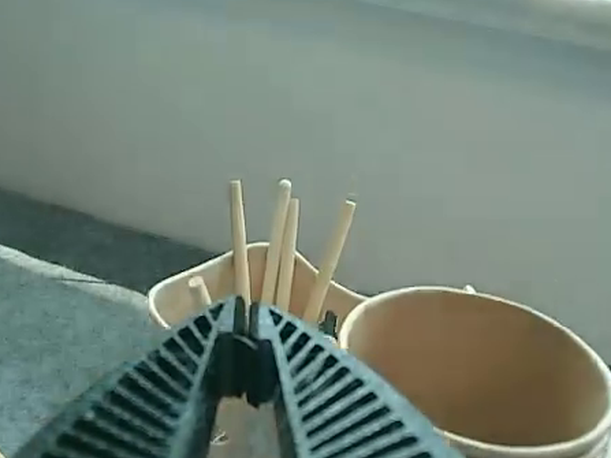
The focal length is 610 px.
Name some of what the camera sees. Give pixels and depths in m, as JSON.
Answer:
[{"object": "pale wall", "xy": [242, 74], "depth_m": 0.493}, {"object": "basket", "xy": [183, 300], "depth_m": 0.231}]

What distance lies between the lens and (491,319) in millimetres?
205

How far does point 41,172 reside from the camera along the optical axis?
585mm

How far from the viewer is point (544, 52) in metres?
0.426

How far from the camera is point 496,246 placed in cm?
49.3

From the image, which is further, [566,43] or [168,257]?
[168,257]

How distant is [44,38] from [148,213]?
0.178m

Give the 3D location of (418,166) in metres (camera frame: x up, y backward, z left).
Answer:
(0.050, -0.485, -0.089)

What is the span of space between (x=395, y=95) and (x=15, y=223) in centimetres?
36.0

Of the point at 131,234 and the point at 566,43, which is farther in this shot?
the point at 131,234

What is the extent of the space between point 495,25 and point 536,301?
0.223 metres

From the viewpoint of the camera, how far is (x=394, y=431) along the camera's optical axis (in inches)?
3.60

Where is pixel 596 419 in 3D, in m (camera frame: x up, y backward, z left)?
(-0.050, -0.169, -0.077)

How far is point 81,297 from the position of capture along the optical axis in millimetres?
473

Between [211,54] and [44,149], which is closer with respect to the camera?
[211,54]

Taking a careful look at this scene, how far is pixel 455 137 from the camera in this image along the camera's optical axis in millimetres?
468

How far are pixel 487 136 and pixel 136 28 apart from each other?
0.294m

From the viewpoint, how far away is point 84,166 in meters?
0.570
